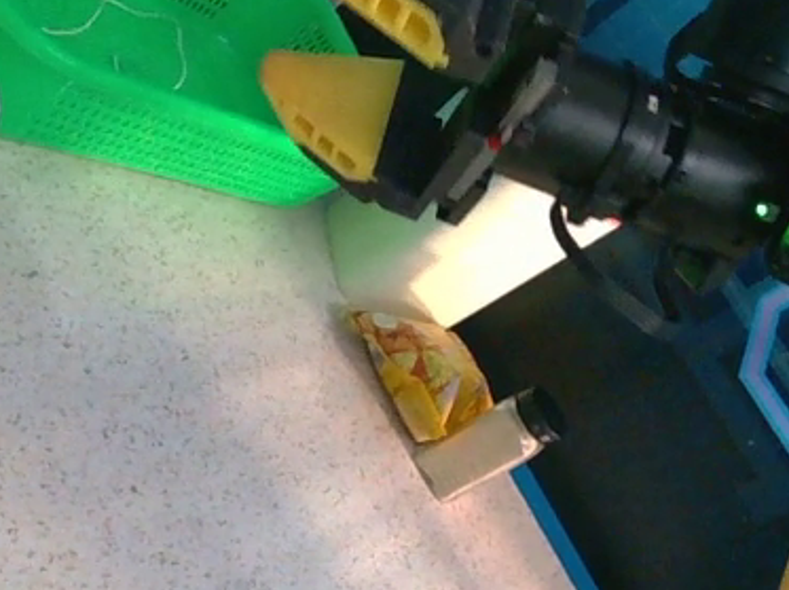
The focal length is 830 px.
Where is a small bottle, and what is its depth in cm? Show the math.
Pixel: (523, 423)
Opposite edges: (427, 481), (557, 405)
Apparent span = sqrt((557 - 427)^2 + (481 - 405)^2) = 151 px
True span ≈ 11.2 cm
Distance = focal length * true span / apparent span = 830 * 11.2 / 151 = 61.6 cm
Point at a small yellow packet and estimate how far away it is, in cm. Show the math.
Pixel: (430, 375)
Opposite edges: (399, 318), (459, 427)
Apparent span = sqrt((459 - 399)^2 + (427 - 318)^2) = 124 px
True span ≈ 9.6 cm
Distance = focal length * true span / apparent span = 830 * 9.6 / 124 = 64.3 cm
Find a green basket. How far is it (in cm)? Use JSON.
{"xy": [130, 5], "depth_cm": 65.1}
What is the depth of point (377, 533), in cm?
54.1
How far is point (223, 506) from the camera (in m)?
0.454
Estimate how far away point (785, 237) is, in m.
0.284
